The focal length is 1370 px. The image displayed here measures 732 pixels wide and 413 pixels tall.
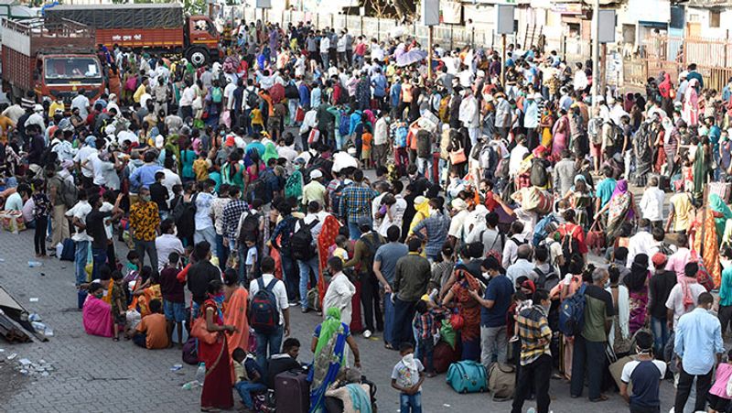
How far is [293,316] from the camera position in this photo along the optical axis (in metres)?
17.9

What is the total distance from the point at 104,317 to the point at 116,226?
5.82 metres

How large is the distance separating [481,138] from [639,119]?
4.30 m

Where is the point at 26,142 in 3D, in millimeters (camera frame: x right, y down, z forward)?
(-6776, -1280, 27328)

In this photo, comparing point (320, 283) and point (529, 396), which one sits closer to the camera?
point (529, 396)

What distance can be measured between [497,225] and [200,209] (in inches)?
168

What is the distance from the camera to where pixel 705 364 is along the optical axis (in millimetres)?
13469

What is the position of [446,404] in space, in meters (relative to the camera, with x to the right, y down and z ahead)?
(0.85, 2.08, 14.40)

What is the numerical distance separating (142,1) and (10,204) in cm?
5426

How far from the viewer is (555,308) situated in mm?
14969

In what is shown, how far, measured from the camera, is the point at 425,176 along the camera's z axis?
82.5 ft

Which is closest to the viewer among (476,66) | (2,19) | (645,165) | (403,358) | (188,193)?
(403,358)

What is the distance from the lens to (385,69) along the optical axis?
1532 inches

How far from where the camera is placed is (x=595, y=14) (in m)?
30.0

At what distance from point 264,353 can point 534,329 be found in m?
3.13

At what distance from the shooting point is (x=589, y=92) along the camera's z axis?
113 ft

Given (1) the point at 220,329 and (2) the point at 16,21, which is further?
(2) the point at 16,21

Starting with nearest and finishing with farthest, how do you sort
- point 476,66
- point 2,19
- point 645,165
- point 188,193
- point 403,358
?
point 403,358, point 188,193, point 645,165, point 476,66, point 2,19

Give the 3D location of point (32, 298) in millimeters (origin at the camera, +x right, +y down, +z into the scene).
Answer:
(-4654, 1290, 19078)

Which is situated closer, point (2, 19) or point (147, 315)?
point (147, 315)

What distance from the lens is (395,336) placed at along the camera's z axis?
16.2m

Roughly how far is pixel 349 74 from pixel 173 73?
5.53 meters

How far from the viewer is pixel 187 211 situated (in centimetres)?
1917
